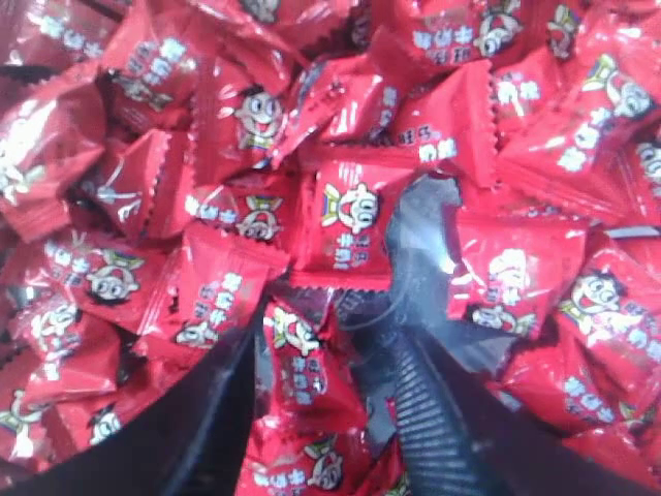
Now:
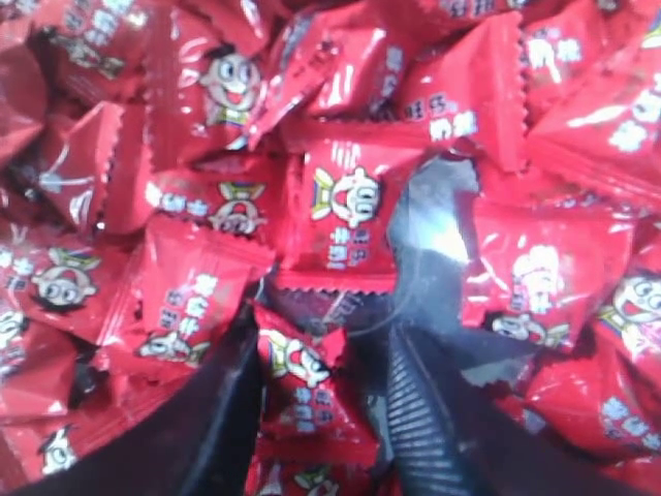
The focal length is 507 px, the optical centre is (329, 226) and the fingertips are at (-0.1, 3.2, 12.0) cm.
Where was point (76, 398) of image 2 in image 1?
[121, 379]
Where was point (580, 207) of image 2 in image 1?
[542, 216]
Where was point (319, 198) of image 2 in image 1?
[328, 209]
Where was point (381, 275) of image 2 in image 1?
[379, 275]
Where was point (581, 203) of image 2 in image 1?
[542, 213]
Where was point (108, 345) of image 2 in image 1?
[147, 334]
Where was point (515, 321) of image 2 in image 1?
[491, 312]
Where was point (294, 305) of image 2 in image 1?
[305, 301]
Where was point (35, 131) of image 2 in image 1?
[99, 153]
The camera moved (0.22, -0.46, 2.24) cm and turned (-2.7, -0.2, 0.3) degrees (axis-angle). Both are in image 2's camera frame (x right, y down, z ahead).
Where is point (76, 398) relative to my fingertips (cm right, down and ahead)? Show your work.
Match in image 1: (121, 379)
Lens distortion: small
Without the rotation = (121, 379) rotated by (2.7, 0.2, -0.3) degrees = (126, 354)
Disparity in x = 126 - 76 = 50 px
Pixels from centre = 126 - 329 = -203 px
Depth = (focal length · move right - pixels from centre · move ahead) / disparity = (507 · 0.22 - (-203) · 2.24) / 50 = (111.54 - (-454.72)) / 50 = 566.26 / 50 = 11.3 cm
Right of the camera = (x - centre x) · depth / focal length = (76 - 329) · 11.3 / 507 = -5.6 cm
Down from the camera = (y - centre y) · depth / focal length = (398 - 226) · 11.3 / 507 = 3.8 cm
Offset = (right, down, depth) - fingertips = (-5.6, 3.8, 11.3) - (-0.1, 3.2, 12.0) = (-5.5, 0.6, -0.7) cm
Would the fingertips close on that exact spot? no
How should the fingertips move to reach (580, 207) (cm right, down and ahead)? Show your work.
Match in image 1: (542, 216)
Lens distortion: small
Without the rotation = (542, 216) rotated by (2.7, 0.2, -0.3) degrees = (544, 191)
Disparity in x = 544 - 580 = -36 px
Pixels from centre = 544 - 329 = 215 px
Depth = (focal length · move right - pixels from centre · move ahead) / disparity = (507 · 0.22 - 215 · 2.24) / (-36) = (111.54 - 481.6) / (-36) = -370.06 / (-36) = 10.3 cm
Right of the camera = (x - centre x) · depth / focal length = (580 - 329) · 10.3 / 507 = 5.1 cm
Down from the camera = (y - centre y) · depth / focal length = (207 - 226) · 10.3 / 507 = -0.4 cm
Offset = (right, down, depth) - fingertips = (5.1, -0.4, 10.3) - (-0.1, 3.2, 12.0) = (5.2, -3.6, -1.7) cm
Would the fingertips close on that exact spot? no
